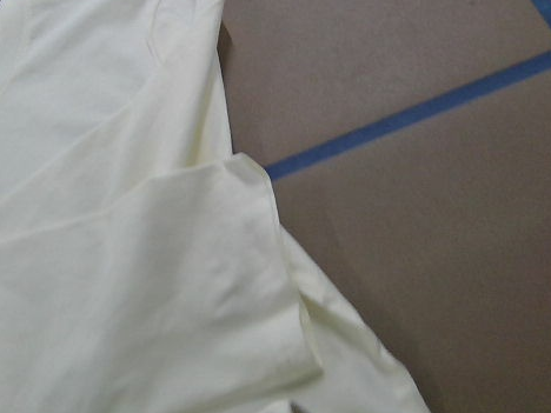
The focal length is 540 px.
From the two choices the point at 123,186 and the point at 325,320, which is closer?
the point at 325,320

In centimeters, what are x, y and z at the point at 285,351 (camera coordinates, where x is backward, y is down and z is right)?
(-23.4, 6.1, 0.4)

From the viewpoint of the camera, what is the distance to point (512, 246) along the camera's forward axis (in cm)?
27.5

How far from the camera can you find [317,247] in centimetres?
29.3

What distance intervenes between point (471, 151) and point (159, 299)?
0.18m

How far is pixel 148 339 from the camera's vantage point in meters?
0.25

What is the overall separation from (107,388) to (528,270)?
204mm

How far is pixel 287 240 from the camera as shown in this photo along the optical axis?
0.887ft

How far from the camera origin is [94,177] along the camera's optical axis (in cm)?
30.3

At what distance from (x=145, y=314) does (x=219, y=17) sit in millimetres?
194

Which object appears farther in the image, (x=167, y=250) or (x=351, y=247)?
(x=351, y=247)

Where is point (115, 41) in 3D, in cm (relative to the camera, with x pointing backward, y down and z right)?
(-35.3, -11.0, -10.7)

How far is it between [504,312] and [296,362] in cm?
10.6

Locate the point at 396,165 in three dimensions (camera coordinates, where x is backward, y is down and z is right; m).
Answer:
(-0.299, -0.022, 0.065)

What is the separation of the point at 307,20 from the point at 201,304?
0.633ft

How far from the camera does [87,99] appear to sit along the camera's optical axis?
344 millimetres

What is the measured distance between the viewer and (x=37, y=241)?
0.29 meters

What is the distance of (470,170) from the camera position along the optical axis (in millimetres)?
290

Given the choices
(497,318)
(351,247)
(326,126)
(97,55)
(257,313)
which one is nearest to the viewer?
(257,313)

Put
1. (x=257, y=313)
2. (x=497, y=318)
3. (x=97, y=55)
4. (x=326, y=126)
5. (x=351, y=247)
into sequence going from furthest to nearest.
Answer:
(x=97, y=55) → (x=326, y=126) → (x=351, y=247) → (x=497, y=318) → (x=257, y=313)

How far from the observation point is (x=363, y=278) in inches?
11.16

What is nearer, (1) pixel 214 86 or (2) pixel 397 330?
(2) pixel 397 330

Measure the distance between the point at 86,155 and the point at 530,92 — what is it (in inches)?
9.82
